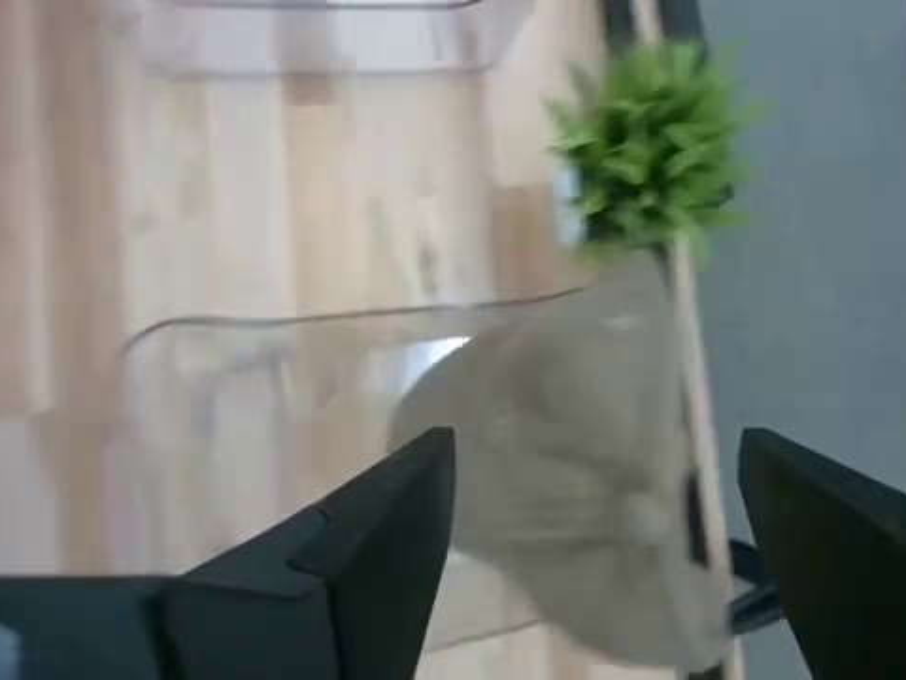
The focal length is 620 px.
Operator: Measure how far the tan hat seen at (595, 546) sits above or below the gripper's centerline in the wrist view.
Robot: In the wrist view, the vertical jog that puts the tool tip in line with the tan hat seen at (595, 546) is 7.6 cm down.
Operator: if the hand moves 10 cm straight ahead, does it still fall short of the tan hat seen at (595, 546)
Return a boolean.
Robot: false
